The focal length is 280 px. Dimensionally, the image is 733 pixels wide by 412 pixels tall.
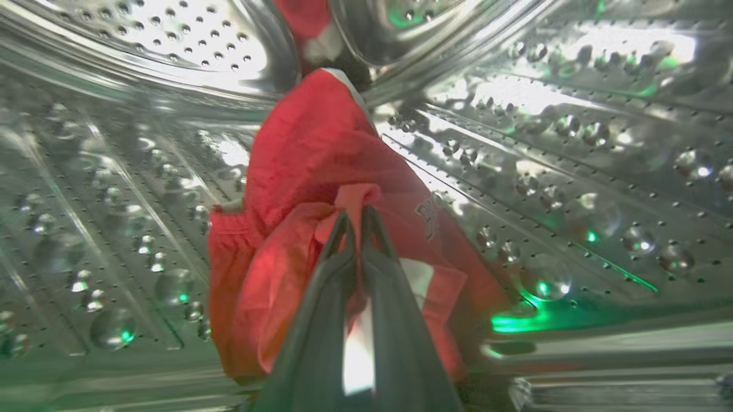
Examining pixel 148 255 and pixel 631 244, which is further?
pixel 148 255

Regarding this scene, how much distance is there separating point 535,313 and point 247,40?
27.9 centimetres

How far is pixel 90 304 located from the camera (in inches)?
6.66

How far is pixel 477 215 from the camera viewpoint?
19.7 cm

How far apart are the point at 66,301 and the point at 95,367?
0.151 feet

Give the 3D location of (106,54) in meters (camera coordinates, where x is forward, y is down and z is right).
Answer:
(0.210, -0.114, -0.205)

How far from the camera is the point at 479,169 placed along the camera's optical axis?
20.7 cm

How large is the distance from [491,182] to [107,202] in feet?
0.905

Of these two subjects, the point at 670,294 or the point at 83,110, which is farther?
the point at 83,110

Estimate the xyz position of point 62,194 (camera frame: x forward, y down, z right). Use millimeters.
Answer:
(181, -2, -208)

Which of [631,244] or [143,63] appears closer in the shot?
[631,244]

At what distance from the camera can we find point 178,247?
8.03 inches

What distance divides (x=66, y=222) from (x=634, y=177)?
1.134 ft

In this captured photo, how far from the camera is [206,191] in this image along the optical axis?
0.228m

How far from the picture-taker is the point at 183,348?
177 mm

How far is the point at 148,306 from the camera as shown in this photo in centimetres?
18.3

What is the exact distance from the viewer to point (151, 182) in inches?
8.44

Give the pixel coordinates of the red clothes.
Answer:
(308,160)
